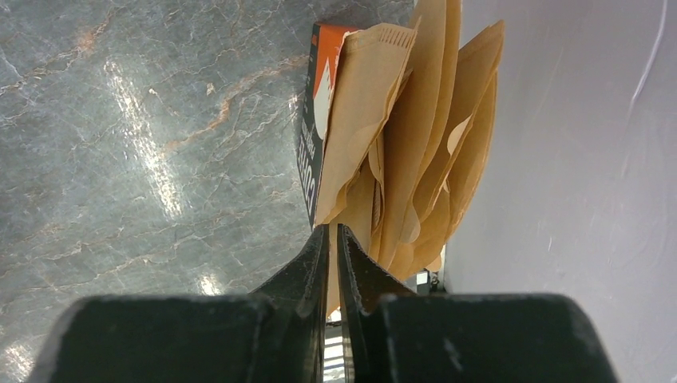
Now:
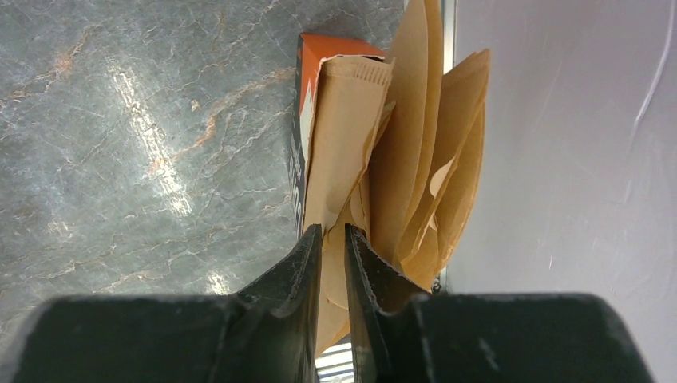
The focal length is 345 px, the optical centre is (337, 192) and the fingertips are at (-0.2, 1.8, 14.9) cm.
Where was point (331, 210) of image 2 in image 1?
[350, 164]
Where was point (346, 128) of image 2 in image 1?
[370, 92]
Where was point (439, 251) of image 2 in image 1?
[450, 216]
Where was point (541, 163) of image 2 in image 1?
[542, 147]
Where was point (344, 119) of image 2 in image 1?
[368, 84]
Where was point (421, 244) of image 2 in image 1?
[435, 204]
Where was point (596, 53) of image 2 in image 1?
[596, 37]
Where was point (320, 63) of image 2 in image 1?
[343, 37]
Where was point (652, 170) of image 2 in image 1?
[648, 143]
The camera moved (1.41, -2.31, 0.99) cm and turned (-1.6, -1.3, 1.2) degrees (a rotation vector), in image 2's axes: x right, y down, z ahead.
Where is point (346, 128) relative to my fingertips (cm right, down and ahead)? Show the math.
Match in image 1: (370, 92)
Lens distortion: small
Without the rotation = (370, 92) rotated by (1.6, 1.3, -1.2) degrees = (376, 80)
Shift in y = 80 - 128 = -48 px
Pixels from centre = 80 - 192 = -112 px
Depth = (focal length · move down - pixels from centre · move ahead) / shift = (345 · (-2.31) - (-112) · 0.99) / (-48) = (-796.95 - (-110.88)) / (-48) = -686.07 / (-48) = 14.3 cm
Right of the camera = (x - centre x) · depth / focal length = (346 - 337) · 14.3 / 345 = 0.4 cm
Down from the camera = (y - centre y) · depth / focal length = (128 - 192) · 14.3 / 345 = -2.7 cm
From the fingertips = (right, down, depth) - fingertips = (0.4, -2.7, 14.3) - (-0.2, 1.8, 14.9) = (0.6, -4.5, -0.6) cm
Would the fingertips close on that exact spot? no
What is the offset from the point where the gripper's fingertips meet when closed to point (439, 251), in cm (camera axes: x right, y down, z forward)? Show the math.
Match in image 1: (450, 216)
Lens distortion: small
Without the rotation = (450, 216) rotated by (1.6, 1.3, -1.2) degrees = (459, 204)
Shift in y = 204 - 251 = -47 px
Pixels from centre = 204 - 192 = 12 px
Depth = (focal length · move down - pixels from centre · move ahead) / shift = (345 · (-2.31) - 12 · 0.99) / (-47) = (-796.95 - 11.88) / (-47) = -808.83 / (-47) = 17.2 cm
Right of the camera = (x - centre x) · depth / focal length = (439 - 337) · 17.2 / 345 = 5.1 cm
Down from the camera = (y - centre y) · depth / focal length = (251 - 192) · 17.2 / 345 = 2.9 cm
From the fingertips = (right, down, depth) - fingertips = (5.1, 2.9, 17.2) - (-0.2, 1.8, 14.9) = (5.3, 1.1, 2.3) cm
Would the fingertips close on that exact spot? no
